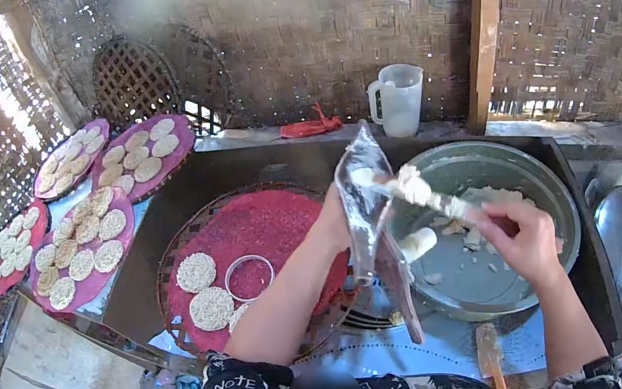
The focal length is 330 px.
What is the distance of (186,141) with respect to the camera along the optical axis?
2.605 ft

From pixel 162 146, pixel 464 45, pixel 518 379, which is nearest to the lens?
pixel 518 379

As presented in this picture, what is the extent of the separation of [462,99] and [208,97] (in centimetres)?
74.3

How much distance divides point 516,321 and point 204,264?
0.639 meters

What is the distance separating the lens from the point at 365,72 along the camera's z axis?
2.696ft

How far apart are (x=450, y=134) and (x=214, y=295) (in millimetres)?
721

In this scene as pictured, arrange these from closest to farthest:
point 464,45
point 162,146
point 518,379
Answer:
point 518,379
point 464,45
point 162,146

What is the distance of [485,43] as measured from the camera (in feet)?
1.962

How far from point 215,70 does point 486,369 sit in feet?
3.265

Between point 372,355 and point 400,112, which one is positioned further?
point 400,112

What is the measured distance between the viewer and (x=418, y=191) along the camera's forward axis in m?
0.354

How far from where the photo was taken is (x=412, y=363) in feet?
1.927

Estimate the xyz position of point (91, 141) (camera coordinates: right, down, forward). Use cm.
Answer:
(-73.9, -16.0, 93.3)

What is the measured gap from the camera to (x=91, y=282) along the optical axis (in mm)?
578

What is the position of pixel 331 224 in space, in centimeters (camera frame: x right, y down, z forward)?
(2.5, 3.5, 39.6)

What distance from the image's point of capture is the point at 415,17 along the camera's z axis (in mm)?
673

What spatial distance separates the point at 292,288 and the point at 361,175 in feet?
0.506

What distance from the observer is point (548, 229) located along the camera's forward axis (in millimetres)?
302

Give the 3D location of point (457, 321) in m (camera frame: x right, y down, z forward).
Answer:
(0.298, 0.270, 0.609)

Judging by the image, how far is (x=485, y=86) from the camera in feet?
2.237

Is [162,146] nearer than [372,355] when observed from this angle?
No

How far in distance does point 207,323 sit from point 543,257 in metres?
0.495
